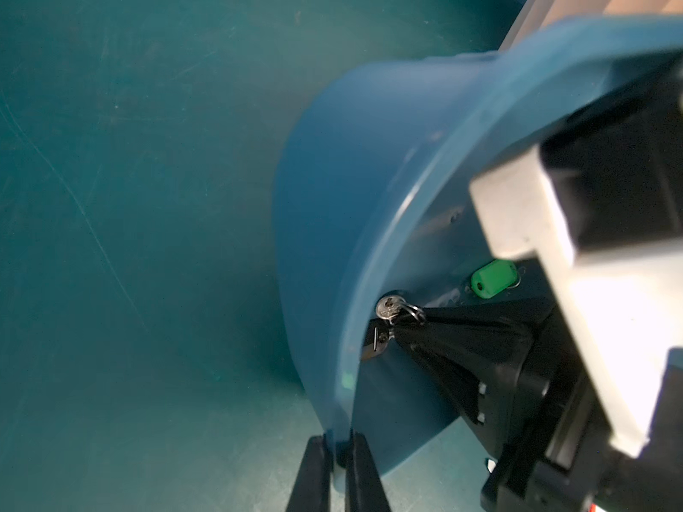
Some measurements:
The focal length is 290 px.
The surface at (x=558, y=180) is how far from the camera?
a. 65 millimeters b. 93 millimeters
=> a
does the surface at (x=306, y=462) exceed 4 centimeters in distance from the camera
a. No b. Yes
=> b
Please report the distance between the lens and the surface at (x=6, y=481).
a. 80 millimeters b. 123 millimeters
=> b
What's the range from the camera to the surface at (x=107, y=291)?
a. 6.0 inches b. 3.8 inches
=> a
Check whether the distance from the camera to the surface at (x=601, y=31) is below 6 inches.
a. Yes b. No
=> a
